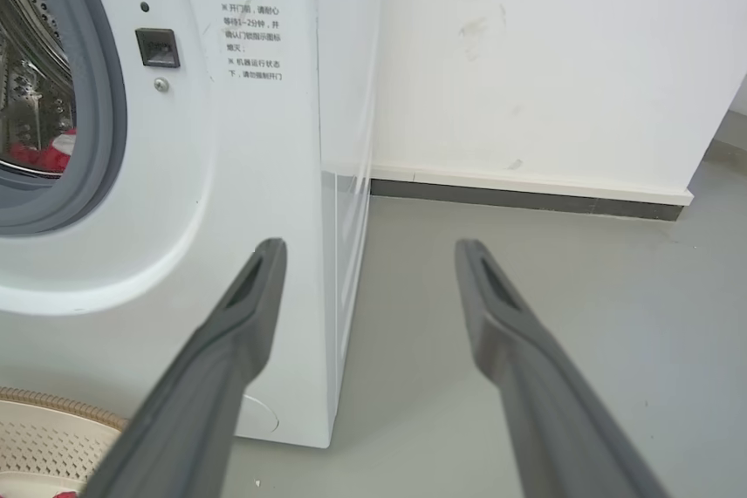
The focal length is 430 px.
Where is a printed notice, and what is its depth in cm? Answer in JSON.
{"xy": [251, 29], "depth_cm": 22.5}
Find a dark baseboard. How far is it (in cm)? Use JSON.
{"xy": [384, 188], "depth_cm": 99.0}
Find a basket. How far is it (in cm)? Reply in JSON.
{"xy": [15, 441], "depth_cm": 46.3}
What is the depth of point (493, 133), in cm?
86.9
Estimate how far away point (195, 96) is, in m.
0.270
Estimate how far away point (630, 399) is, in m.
0.598
